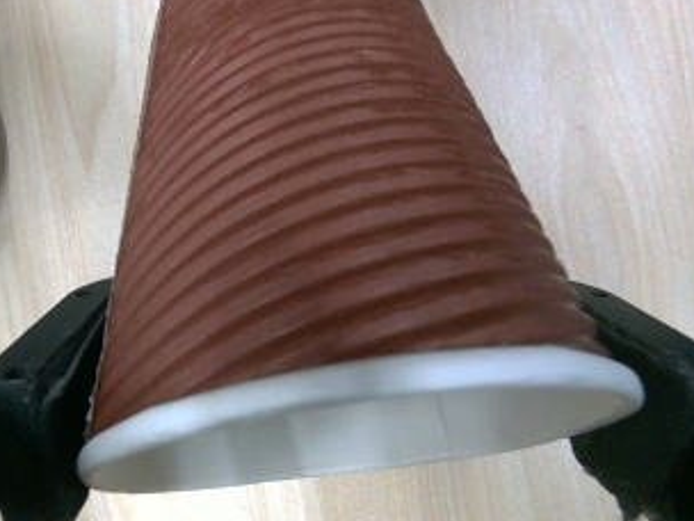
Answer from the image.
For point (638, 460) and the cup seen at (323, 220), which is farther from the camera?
Probably point (638, 460).
